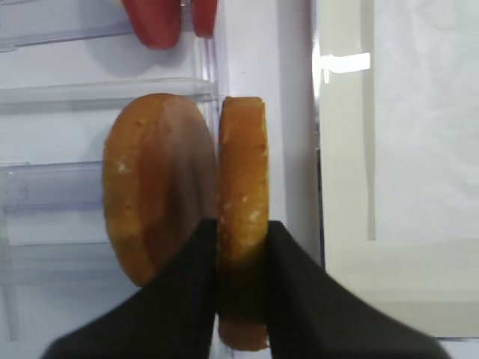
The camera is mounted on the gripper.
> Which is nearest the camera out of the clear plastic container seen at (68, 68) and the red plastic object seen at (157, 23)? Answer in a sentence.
The nearer one is the red plastic object.
